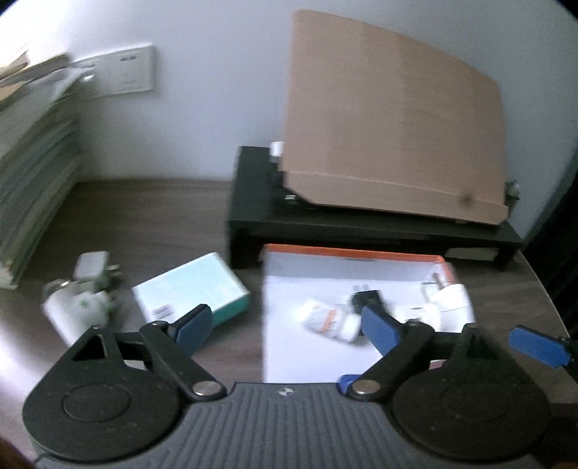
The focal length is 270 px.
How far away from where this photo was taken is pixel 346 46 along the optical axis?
274mm

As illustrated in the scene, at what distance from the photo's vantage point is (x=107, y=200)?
38.0 cm

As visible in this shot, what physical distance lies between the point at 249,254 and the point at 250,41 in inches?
12.36

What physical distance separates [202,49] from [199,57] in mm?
13

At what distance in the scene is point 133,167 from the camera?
428 millimetres

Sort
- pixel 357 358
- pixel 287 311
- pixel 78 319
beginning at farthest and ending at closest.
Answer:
1. pixel 287 311
2. pixel 357 358
3. pixel 78 319

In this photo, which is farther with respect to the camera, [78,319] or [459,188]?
[459,188]

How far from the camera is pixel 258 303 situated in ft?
0.95

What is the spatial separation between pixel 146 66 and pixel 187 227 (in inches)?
10.75

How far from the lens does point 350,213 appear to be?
30.4 cm

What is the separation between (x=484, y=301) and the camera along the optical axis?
0.33m

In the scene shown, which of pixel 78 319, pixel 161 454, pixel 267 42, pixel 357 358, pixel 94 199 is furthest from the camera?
pixel 94 199

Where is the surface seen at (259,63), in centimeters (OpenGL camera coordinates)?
(-4.5, 27.7, -33.8)

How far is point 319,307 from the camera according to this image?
0.26m

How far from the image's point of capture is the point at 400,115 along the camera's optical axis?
0.988 feet

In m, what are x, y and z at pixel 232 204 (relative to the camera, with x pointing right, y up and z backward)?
(-0.062, 0.046, -0.287)

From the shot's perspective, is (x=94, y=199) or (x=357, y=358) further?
(x=94, y=199)

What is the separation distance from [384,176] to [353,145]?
0.06 metres

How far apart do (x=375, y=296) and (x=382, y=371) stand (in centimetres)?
22.9

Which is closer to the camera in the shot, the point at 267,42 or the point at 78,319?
the point at 78,319

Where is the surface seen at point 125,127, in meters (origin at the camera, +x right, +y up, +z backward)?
(-0.285, 0.208, -0.375)

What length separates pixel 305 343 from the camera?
0.847 ft

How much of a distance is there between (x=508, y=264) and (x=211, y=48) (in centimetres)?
66.0
